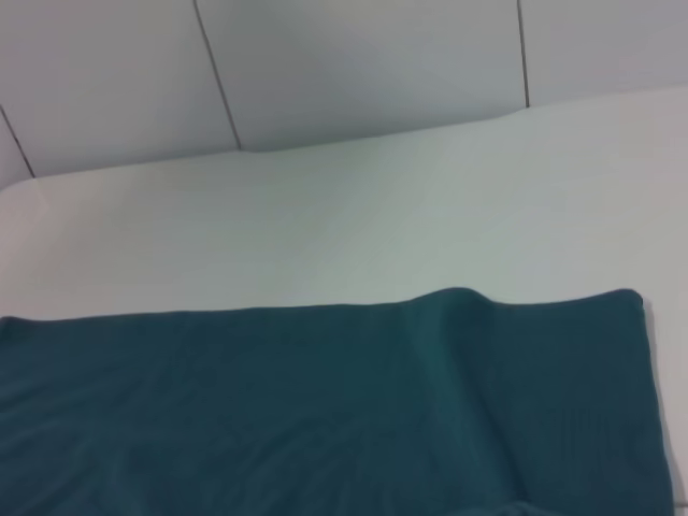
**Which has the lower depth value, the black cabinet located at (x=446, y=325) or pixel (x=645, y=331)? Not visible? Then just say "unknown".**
unknown

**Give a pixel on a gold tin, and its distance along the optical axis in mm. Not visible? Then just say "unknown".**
unknown

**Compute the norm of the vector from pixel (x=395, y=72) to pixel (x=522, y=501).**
about 615 millimetres

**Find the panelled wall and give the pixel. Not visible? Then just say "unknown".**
(x=355, y=65)

